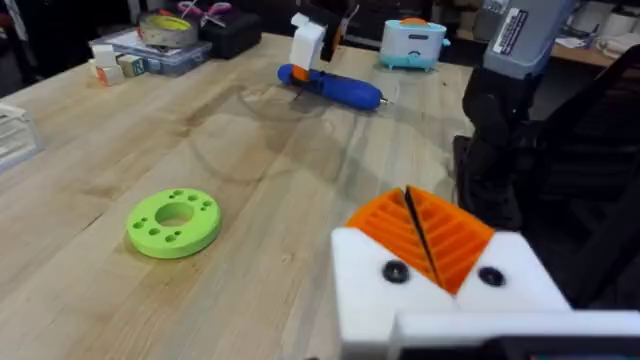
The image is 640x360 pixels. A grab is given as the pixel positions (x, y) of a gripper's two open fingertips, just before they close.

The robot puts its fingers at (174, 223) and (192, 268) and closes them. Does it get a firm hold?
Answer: Yes

